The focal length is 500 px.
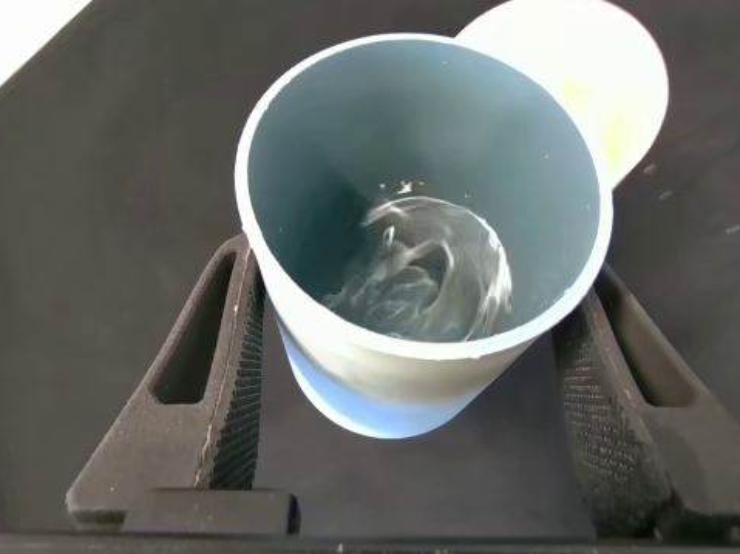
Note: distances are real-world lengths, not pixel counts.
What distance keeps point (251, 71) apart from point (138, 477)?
0.315 metres

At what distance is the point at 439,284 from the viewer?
0.151m

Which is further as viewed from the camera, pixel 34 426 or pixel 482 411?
pixel 34 426

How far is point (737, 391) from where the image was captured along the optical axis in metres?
0.233

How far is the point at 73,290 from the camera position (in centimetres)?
34.5

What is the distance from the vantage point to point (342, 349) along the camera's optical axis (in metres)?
0.082

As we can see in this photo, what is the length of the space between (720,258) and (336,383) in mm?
225

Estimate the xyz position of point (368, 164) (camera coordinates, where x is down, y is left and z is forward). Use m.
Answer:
(-0.031, 0.000, 0.135)

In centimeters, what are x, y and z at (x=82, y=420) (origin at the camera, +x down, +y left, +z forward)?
(9.6, 19.2, 32.7)

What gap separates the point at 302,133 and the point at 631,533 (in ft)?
0.320

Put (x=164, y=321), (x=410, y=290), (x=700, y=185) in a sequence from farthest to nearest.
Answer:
1. (x=164, y=321)
2. (x=700, y=185)
3. (x=410, y=290)

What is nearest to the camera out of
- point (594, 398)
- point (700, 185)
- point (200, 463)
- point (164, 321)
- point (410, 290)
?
point (200, 463)

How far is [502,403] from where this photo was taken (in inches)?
10.21

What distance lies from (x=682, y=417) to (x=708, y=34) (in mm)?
258

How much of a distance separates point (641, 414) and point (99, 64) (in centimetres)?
42.7

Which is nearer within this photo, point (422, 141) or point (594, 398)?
point (594, 398)

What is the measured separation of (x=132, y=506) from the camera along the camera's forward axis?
0.062m

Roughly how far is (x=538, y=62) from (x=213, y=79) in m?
0.235

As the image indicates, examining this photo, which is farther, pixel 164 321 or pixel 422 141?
pixel 164 321

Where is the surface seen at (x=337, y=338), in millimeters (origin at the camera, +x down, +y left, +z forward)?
(10, 5, 79)

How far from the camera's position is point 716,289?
0.791ft

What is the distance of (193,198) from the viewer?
32.8cm

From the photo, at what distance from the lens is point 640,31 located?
16.9cm
